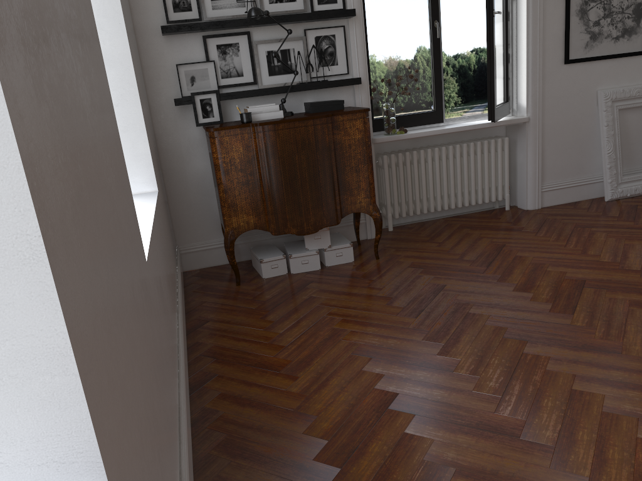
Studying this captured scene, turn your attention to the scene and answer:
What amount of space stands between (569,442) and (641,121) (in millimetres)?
4531

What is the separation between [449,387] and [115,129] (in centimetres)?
184

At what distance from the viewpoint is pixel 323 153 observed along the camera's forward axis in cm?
412

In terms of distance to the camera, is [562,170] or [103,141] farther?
[562,170]

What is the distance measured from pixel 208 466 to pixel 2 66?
1.92 metres

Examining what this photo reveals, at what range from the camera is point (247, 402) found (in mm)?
2699

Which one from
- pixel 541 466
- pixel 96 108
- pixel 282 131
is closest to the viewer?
pixel 96 108

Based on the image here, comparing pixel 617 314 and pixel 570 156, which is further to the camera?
pixel 570 156

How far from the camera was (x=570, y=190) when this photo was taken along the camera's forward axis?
555 cm

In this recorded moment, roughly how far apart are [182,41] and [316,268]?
6.76ft

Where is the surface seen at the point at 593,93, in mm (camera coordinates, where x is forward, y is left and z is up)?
(5330, -2612, 1526)

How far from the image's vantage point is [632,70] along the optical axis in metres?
5.37

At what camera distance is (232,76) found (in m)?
4.45

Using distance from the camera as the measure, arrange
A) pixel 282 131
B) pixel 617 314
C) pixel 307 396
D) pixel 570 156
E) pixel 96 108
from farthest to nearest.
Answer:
pixel 570 156 > pixel 282 131 > pixel 617 314 > pixel 307 396 > pixel 96 108

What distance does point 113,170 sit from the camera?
5.29ft

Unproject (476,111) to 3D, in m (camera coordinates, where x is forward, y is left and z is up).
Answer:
(8.67, -2.42, 2.21)

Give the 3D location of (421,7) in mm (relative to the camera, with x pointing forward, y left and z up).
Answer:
(4989, -903, 2200)

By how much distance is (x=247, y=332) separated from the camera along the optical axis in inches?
136

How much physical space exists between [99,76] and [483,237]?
3.78 meters

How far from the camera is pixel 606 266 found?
3.86 m

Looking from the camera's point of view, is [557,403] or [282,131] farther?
[282,131]

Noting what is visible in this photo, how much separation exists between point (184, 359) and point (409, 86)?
3415mm

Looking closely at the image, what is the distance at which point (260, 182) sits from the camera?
4.11 metres
